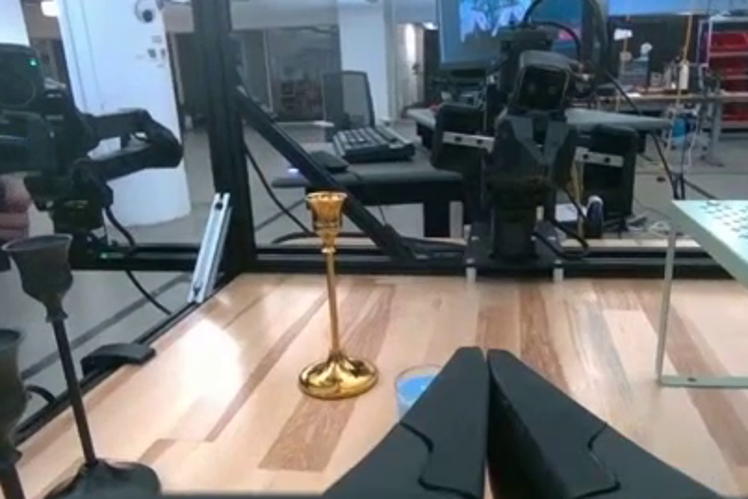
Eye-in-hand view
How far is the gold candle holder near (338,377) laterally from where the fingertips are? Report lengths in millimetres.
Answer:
Looks like 87 mm left.
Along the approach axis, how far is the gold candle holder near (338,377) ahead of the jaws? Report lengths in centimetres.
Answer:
33.7 cm forward.
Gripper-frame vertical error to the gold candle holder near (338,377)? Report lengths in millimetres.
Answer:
Move the gripper 199 mm down.
